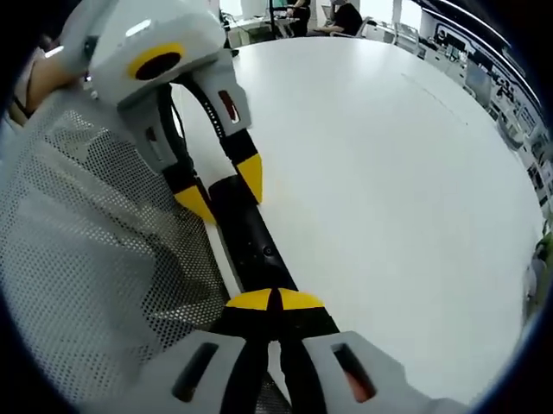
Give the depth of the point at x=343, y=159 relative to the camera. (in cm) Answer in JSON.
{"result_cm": 19.1}
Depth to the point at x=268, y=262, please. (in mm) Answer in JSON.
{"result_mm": 137}
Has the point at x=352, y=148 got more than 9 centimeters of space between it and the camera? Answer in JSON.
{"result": true}
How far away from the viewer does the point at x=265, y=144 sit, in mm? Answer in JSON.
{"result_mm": 213}
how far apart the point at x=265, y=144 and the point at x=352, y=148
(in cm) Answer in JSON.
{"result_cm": 10.7}
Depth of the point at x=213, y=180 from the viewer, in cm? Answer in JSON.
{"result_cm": 19.4}
